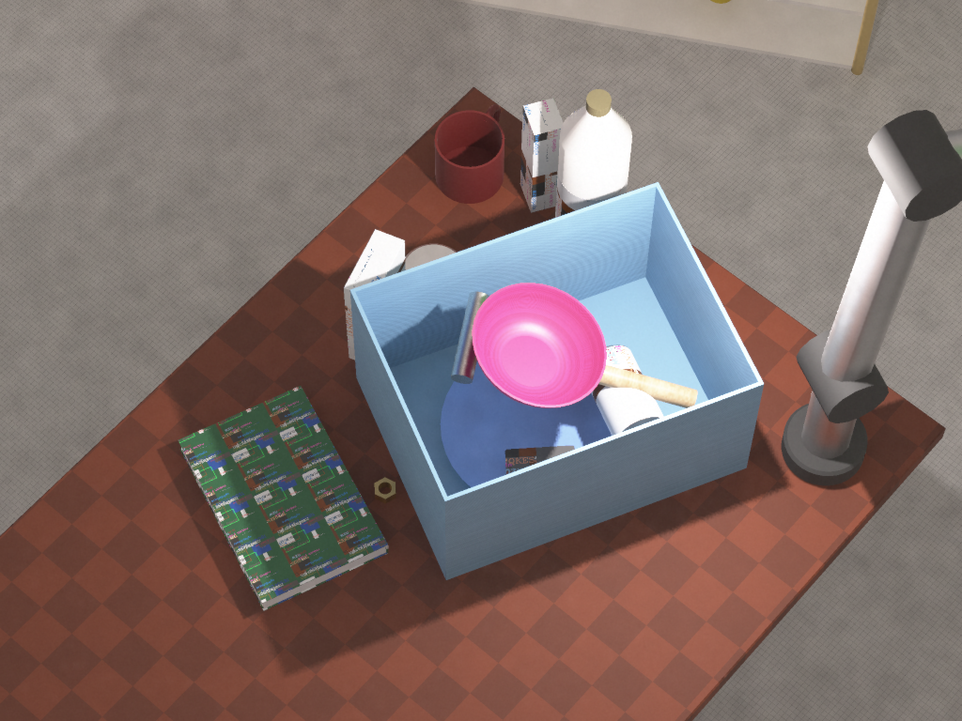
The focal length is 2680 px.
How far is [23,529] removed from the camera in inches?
128.41

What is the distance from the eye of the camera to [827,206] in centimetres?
444.2

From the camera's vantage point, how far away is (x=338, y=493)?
3.261m

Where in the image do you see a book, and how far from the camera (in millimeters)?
(283, 498), 3257 millimeters

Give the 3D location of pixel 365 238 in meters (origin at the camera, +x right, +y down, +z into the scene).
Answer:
(-0.149, -0.157, 3.463)

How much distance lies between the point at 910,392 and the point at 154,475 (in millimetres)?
1464

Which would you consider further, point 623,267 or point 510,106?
point 510,106

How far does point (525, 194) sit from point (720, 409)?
502mm

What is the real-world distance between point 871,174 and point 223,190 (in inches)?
42.53

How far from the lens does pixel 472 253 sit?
3.204 m

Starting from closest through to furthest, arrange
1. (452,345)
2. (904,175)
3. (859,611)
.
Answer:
(904,175), (452,345), (859,611)

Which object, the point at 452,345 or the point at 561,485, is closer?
the point at 561,485

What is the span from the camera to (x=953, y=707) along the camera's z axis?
4018 millimetres

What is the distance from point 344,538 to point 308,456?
0.392 feet

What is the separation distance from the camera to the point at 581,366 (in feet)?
10.463

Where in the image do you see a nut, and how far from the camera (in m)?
(385, 497), 3.271 m

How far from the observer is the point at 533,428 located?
3325 mm

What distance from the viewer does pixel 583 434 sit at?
3.321m

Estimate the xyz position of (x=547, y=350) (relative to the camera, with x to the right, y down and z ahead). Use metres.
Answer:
(0.079, -0.012, 3.201)
